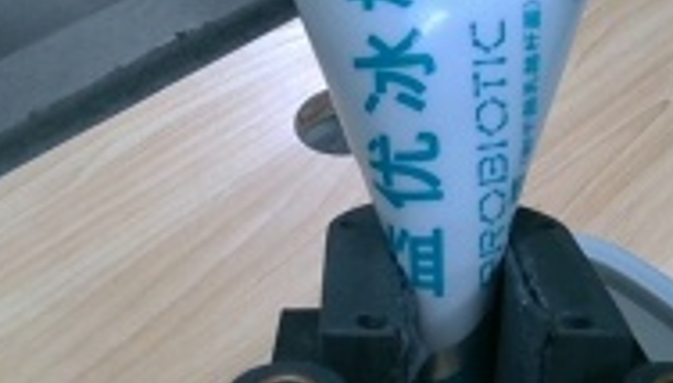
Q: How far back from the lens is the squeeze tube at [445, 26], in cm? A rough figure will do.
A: 7 cm
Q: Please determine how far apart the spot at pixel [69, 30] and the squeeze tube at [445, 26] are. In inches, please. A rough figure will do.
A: 62 in
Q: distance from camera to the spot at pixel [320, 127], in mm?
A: 366 mm
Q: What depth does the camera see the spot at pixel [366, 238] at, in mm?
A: 95 mm
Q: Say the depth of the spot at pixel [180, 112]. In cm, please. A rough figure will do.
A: 38 cm
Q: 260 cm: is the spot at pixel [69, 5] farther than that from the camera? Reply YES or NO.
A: NO
